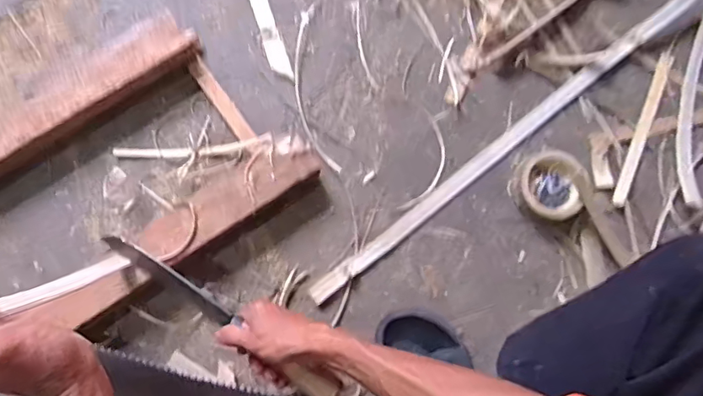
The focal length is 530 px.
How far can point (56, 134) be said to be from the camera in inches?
23.79

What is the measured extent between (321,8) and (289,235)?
31.0 centimetres

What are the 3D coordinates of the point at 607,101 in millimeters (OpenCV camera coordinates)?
(338, -127, 738)

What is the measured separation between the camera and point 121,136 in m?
0.651

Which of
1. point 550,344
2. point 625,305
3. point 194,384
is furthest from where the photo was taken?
point 194,384

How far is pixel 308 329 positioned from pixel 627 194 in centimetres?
47.7

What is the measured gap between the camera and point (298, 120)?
26.60 inches

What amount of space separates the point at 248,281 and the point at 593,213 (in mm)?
437

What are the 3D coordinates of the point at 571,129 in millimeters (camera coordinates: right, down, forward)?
(286, -88, 719)

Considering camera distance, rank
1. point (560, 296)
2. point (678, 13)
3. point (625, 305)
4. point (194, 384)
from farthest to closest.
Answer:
point (678, 13), point (560, 296), point (194, 384), point (625, 305)

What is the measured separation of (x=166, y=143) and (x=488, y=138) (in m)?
0.418

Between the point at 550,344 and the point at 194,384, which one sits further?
the point at 194,384

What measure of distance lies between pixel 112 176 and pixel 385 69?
369 mm

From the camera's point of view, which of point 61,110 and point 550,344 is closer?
point 550,344

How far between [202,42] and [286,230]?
0.277m

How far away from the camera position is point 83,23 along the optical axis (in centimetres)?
68.6

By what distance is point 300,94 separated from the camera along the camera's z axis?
686mm

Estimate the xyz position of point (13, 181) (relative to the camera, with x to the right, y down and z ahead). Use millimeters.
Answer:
(-421, -20, 623)

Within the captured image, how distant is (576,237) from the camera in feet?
2.252

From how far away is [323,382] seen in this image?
493mm

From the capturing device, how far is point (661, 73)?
76.3 centimetres

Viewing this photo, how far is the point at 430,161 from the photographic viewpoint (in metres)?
0.689

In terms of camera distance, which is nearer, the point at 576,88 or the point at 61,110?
the point at 61,110
